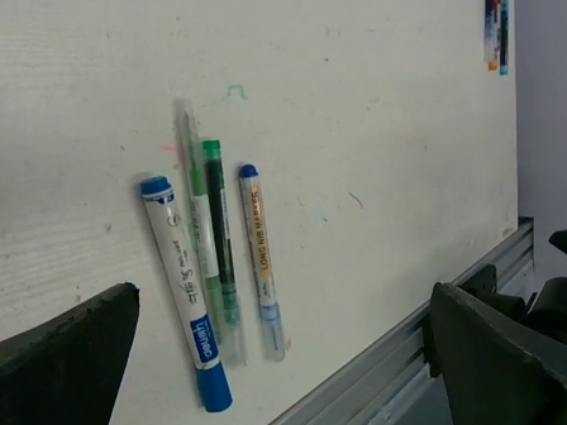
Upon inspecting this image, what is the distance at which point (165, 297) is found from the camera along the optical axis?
276mm

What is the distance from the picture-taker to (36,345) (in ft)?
0.322

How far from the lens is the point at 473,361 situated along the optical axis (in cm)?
10.7

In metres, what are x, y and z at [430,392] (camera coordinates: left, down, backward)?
(-0.161, 0.197, -0.530)

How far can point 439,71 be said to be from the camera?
0.510 meters

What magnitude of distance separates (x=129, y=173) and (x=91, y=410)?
15.5 centimetres

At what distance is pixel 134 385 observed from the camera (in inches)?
10.44

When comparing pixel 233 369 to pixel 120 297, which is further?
pixel 233 369

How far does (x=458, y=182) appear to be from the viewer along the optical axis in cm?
56.6

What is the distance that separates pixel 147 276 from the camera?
10.50 inches

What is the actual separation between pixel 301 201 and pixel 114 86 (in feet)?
0.514

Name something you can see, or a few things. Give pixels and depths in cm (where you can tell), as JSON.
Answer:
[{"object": "clear cap", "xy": [272, 330]}, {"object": "green pen", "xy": [219, 228], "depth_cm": 29.2}, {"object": "white-blue pen", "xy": [186, 287], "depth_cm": 27.0}]

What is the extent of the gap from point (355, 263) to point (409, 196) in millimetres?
108

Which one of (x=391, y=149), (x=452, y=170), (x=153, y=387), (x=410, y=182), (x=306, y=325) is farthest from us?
(x=452, y=170)

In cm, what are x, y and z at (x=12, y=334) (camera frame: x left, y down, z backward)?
(11.6, 5.2, -21.9)

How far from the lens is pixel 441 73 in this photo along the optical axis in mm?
513

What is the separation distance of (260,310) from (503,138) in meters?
0.500
